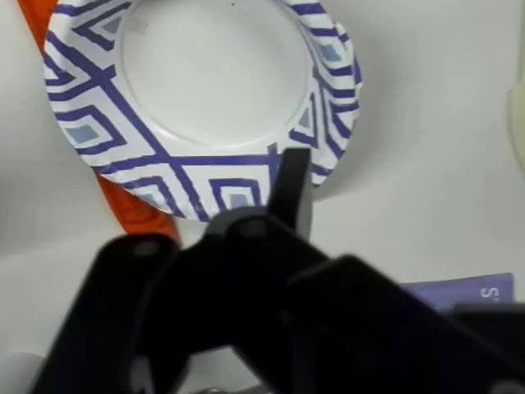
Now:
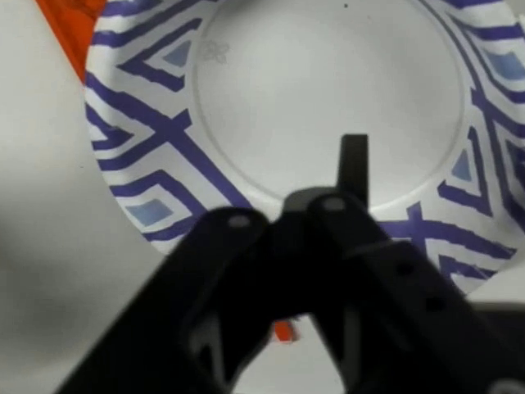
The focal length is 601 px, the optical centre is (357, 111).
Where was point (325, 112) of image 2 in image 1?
[213, 74]
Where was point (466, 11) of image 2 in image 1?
[304, 17]
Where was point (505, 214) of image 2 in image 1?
[326, 147]
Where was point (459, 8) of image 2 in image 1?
[300, 15]
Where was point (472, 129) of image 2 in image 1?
[312, 93]
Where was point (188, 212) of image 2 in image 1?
[110, 137]
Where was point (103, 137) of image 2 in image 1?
[55, 77]
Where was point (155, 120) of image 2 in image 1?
[91, 69]
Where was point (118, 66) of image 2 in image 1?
[72, 29]
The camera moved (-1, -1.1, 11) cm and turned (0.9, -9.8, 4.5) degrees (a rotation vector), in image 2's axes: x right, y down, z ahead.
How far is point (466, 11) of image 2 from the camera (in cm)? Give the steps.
Match in image 1: (304, 17)
Lens distortion: small
Corrected for the turn = (304, 17) rotated by (-0.9, 9.8, -4.5) degrees = (400, 27)
Disparity in x = 400 - 466 = -66 px
Pixels from centre = 400 - 357 = 43 px
Depth = (focal length * move right - pixels from centre * move ahead) / disparity = (601 * (-1) - 43 * 11) / (-66) = (-601 - 473) / (-66) = -1074 / (-66) = 16.3 cm
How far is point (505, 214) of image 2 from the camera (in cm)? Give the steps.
Match in image 1: (326, 147)
Lens distortion: small
Corrected for the turn = (326, 147) rotated by (-0.9, 9.8, -4.5) degrees = (432, 155)
Disparity in x = 432 - 505 = -73 px
Pixels from centre = 432 - 357 = 75 px
Depth = (focal length * move right - pixels from centre * move ahead) / disparity = (601 * (-1) - 75 * 11) / (-73) = (-601 - 825) / (-73) = -1426 / (-73) = 19.5 cm
